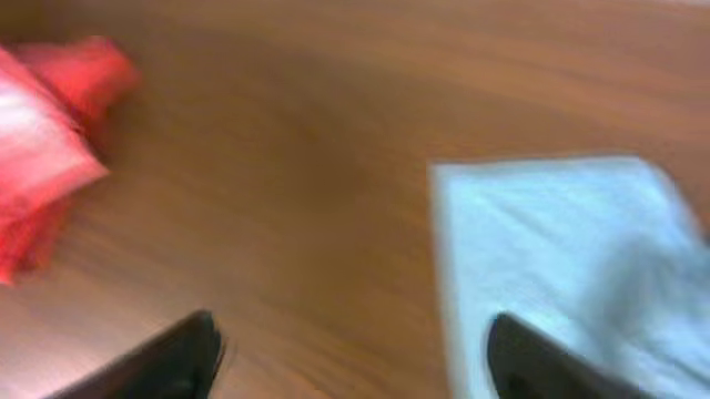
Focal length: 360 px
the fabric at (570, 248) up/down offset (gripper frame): down by 6.6 centimeters
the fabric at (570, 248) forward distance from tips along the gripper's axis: 14.4 centimeters
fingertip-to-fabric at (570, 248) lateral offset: right by 15.4 centimeters
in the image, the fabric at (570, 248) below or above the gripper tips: above
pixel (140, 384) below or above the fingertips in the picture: below
